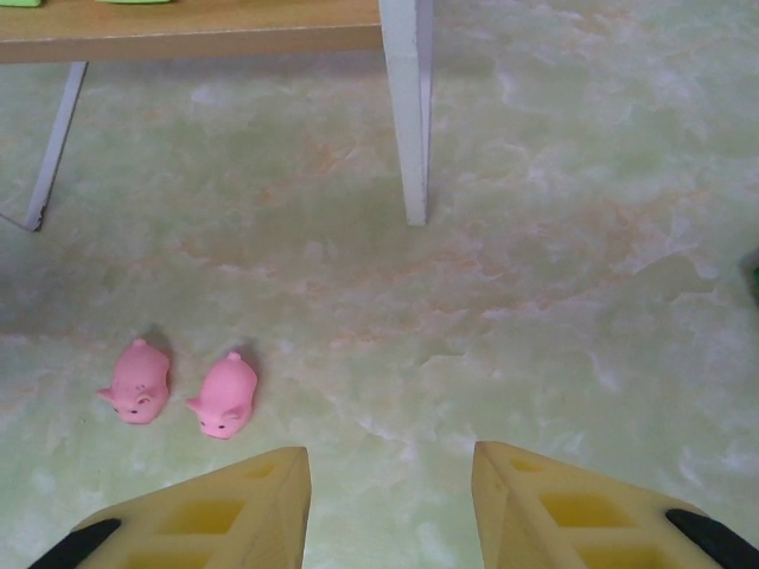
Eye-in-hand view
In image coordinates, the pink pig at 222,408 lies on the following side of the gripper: left.
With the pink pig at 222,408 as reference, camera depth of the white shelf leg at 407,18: closer.
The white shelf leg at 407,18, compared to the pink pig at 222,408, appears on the right side in the image.
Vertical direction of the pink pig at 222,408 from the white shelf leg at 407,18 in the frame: down
